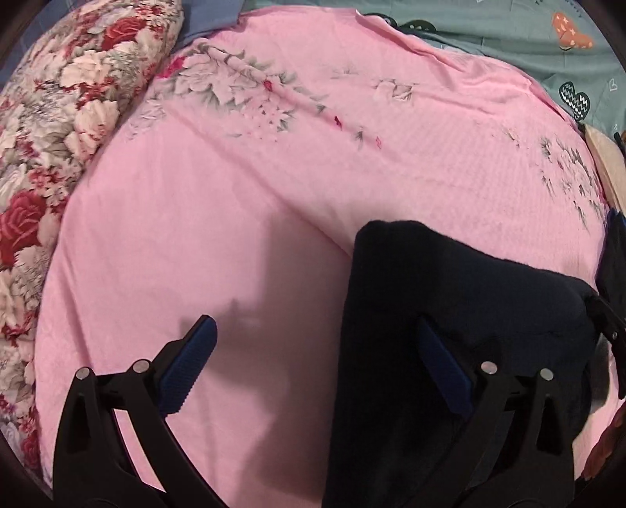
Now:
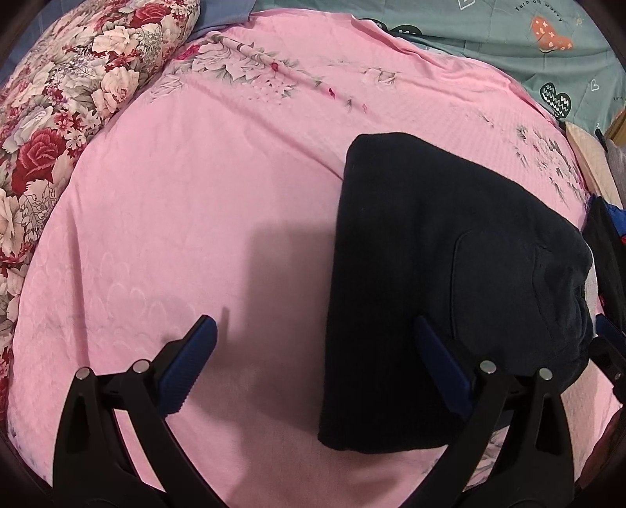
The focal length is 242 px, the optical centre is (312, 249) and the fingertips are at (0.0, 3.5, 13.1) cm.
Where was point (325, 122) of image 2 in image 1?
[330, 168]
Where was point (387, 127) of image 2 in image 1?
[405, 168]
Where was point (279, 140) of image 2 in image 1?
[274, 199]
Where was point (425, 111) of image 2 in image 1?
[447, 136]
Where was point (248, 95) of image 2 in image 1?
[238, 129]
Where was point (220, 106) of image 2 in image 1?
[205, 148]
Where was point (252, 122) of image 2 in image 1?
[242, 173]
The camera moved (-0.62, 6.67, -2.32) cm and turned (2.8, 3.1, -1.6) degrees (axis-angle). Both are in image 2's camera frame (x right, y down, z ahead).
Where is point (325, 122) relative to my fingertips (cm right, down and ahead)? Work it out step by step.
In image 1: (330, 168)
Lens distortion: too large to triangulate
Estimated depth ≈ 20.9 cm
Right of the camera ≈ 1.2 cm
Down from the camera ≈ -12.1 cm
From the fingertips = (right, down, depth) - fingertips = (1.2, -12.1, 20.9) - (0.0, 3.5, 13.1) = (1.2, -15.6, 7.8) cm
Would the fingertips close on that exact spot? no
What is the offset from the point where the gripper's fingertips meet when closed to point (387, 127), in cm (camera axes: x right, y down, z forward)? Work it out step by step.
In image 1: (405, 168)
Lens distortion: too large to triangulate
Estimated depth ≈ 21.5 cm
Right of the camera ≈ 7.6 cm
Down from the camera ≈ -12.3 cm
From the fingertips = (right, down, depth) - fingertips = (7.6, -12.3, 21.5) - (0.0, 3.5, 13.1) = (7.6, -15.8, 8.4) cm
Would the fingertips close on that exact spot? no
